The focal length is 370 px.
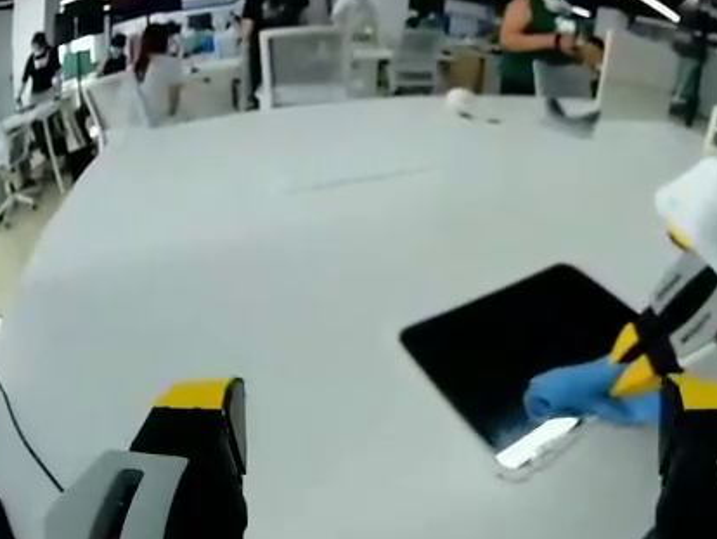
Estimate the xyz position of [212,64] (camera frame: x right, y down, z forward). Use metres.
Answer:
(-1.254, -1.524, 2.439)

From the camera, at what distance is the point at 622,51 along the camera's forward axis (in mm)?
897

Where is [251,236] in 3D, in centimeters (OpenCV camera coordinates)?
(-13.6, -3.8, 45.3)

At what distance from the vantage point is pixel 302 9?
1.998m

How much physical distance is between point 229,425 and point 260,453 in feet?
0.550

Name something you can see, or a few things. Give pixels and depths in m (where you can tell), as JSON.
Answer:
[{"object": "blue cloth", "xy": [579, 394], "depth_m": 0.220}, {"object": "mirror", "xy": [536, 342]}]

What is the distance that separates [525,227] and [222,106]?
2.641m

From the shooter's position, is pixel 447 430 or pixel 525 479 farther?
pixel 447 430

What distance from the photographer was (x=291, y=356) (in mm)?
304

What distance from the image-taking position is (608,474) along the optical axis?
0.612 ft

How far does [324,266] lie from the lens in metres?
0.401

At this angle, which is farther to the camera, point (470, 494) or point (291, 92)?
point (291, 92)

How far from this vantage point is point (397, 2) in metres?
4.138

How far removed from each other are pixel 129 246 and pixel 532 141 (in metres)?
0.866

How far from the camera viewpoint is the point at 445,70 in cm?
360.2

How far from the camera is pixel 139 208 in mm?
525

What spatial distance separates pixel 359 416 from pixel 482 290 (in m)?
0.184

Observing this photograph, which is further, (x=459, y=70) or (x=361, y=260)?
(x=459, y=70)
